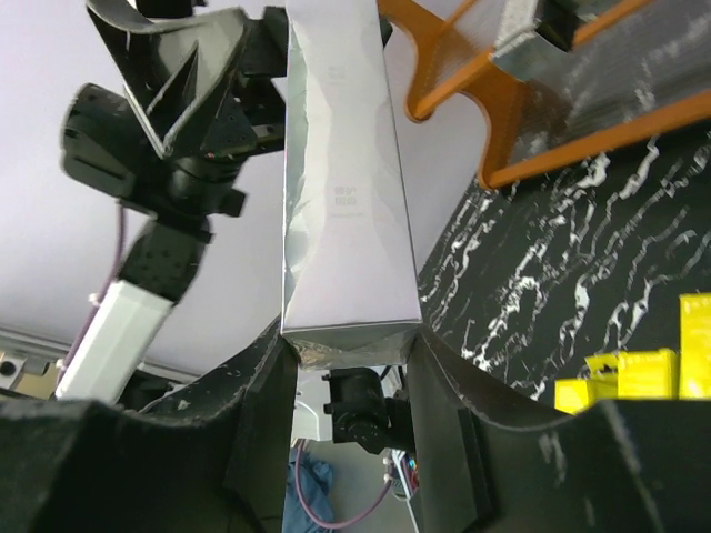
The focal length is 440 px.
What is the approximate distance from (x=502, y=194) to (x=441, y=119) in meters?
0.19

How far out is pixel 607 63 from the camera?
498 mm

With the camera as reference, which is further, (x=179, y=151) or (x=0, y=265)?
(x=0, y=265)

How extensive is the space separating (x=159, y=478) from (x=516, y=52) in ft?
1.18

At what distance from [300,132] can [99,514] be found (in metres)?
0.13

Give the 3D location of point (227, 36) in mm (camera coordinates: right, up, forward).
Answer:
(-58, 103, 188)

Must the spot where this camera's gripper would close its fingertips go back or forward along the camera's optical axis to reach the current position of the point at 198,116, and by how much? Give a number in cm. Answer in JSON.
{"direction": "forward", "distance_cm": 6.6}

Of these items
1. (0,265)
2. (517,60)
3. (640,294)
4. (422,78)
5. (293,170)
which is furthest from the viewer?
(0,265)

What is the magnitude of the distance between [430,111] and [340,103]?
0.42m

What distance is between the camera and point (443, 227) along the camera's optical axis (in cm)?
72.9

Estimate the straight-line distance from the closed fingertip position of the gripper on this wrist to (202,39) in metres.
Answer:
0.15

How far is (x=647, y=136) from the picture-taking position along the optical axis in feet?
1.30

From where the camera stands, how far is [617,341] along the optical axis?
0.38 m

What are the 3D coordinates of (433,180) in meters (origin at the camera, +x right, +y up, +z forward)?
(0.128, 0.157, 0.751)

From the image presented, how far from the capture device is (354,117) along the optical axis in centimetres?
14.5

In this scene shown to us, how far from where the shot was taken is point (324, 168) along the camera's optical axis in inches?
5.34

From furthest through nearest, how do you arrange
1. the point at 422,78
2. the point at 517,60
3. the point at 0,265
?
the point at 0,265, the point at 422,78, the point at 517,60

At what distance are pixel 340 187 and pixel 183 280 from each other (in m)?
0.28

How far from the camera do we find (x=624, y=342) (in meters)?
0.37

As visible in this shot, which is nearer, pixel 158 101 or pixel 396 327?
pixel 396 327

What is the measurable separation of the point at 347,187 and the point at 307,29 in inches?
3.04

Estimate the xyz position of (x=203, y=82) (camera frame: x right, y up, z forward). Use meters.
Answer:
(-0.075, 0.091, 0.208)

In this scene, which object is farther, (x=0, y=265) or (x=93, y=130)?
(x=0, y=265)

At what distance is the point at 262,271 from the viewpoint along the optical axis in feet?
2.53

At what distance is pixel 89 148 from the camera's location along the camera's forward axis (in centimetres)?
30.8

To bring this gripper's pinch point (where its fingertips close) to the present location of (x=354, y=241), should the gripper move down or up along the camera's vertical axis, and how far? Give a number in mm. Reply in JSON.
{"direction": "up", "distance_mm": 28}

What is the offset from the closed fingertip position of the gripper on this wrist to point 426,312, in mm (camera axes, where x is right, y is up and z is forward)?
(107, -46, 542)
